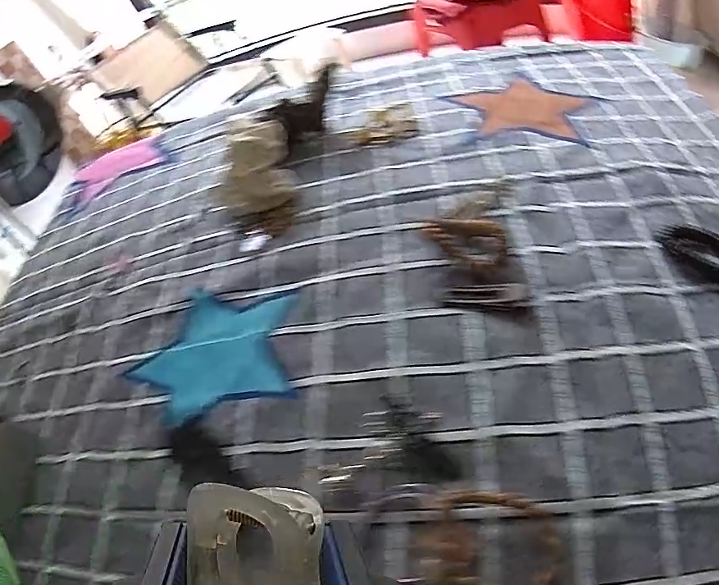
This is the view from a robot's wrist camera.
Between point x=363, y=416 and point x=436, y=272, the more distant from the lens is point x=436, y=272.
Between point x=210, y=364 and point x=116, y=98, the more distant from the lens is point x=116, y=98.
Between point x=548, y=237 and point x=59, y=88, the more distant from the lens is point x=59, y=88.
